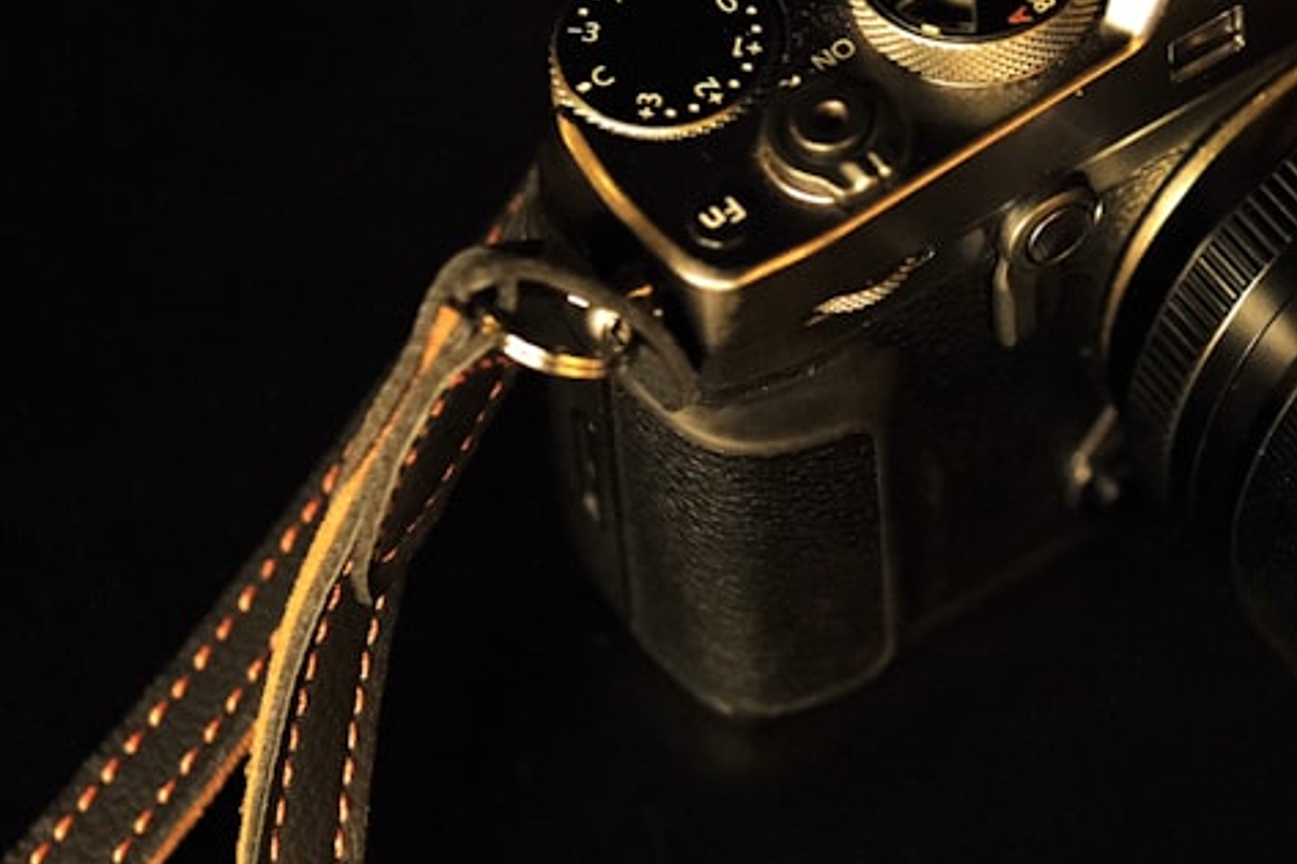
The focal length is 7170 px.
Q1. Determine whether the textured camera grip is wider than 9 cm.
A1. no

Q2. The strap ring located at x=563, y=319 — depth?
A2. ~61.6 cm

Q3. Can you estimate how far the strap ring located at x=563, y=319 is from the camera located at x=1262, y=146?
A3. ~6.7 cm

Q4. Please report the distance between the lens and the textured camera grip.
A4. ~64.8 cm

Q5. Roughly how long would you say the strap ring located at x=563, y=319 is?
A5. ~2.3 cm

